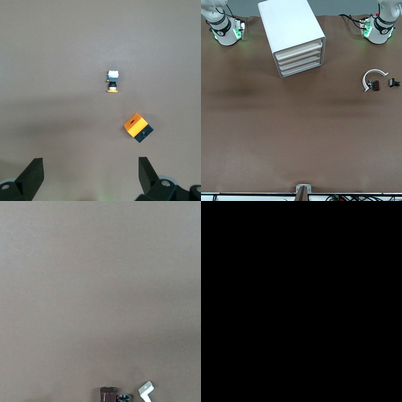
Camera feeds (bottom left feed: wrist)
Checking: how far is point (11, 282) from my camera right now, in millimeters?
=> Approx. 602 mm.
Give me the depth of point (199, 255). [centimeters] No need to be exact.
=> Approx. 63 cm.
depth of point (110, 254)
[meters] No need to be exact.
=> Approx. 0.61 m.
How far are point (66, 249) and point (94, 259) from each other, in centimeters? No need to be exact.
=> Approx. 5 cm.
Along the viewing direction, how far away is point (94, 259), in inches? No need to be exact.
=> Approx. 24 in.
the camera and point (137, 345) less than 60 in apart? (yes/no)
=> Yes.
